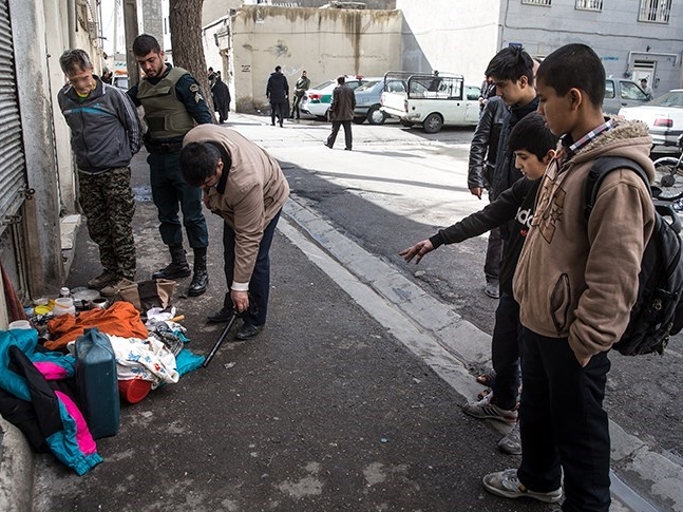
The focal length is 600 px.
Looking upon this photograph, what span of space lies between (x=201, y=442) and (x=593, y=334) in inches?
75.3

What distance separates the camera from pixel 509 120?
4217mm

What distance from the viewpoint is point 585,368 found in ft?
6.75

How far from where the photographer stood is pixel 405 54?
89.7 ft

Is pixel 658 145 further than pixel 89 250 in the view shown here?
Yes

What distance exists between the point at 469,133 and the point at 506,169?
15.8 m

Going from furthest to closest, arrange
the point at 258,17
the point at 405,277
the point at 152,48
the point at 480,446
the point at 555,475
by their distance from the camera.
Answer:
the point at 258,17 → the point at 405,277 → the point at 152,48 → the point at 480,446 → the point at 555,475

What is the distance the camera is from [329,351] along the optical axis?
12.8 ft

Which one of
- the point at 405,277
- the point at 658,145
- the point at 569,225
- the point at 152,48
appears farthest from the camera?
the point at 658,145

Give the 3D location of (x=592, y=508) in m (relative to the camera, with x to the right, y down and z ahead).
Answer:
(0.90, 0.91, 2.14)

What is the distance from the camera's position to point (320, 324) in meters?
4.32

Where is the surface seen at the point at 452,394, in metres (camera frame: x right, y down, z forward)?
(0.64, 0.80, 3.44)

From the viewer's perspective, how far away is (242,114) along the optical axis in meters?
25.4

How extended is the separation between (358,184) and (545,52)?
15.1 metres

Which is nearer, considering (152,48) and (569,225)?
(569,225)

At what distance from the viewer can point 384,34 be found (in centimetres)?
2715

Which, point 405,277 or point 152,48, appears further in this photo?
point 405,277

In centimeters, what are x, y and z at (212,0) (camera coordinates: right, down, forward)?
(-746, -1481, 3464)

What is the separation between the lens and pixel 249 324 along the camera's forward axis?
13.4ft

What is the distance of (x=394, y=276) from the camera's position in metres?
5.53

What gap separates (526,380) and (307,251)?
394 centimetres

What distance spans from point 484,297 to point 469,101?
15427mm

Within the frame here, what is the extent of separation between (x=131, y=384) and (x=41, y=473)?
63 cm
